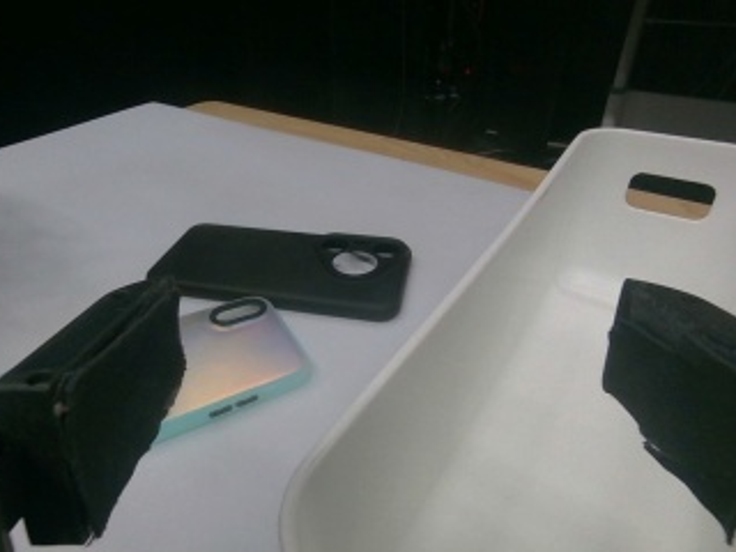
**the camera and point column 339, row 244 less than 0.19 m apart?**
no

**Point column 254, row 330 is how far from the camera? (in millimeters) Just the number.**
279

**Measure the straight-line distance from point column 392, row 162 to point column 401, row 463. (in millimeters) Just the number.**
372

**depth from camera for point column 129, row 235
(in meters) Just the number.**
0.373

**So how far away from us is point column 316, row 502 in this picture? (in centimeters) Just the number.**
11.1

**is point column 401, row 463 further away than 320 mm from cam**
no

